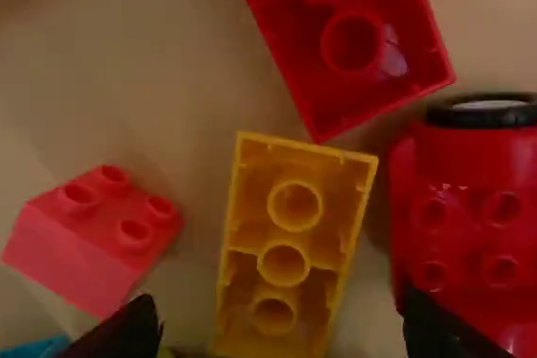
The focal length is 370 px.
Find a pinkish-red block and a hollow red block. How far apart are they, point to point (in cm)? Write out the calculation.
Pinkish-red block: at (93, 236), depth ≈ 8.8 cm
Hollow red block: at (352, 38), depth ≈ 7.5 cm
Difference across the image ≈ 7.3 cm
Depth difference = 8.8 − 7.5 = 1.3 cm
Straight-line distance = √(difference across the image² + depth difference²) = √(7.3² + 1.3²) = 7.4 cm
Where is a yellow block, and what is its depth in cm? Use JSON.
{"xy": [295, 208], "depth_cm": 9.1}
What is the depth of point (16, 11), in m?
0.101
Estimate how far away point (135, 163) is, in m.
0.113
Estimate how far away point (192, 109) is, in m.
0.105
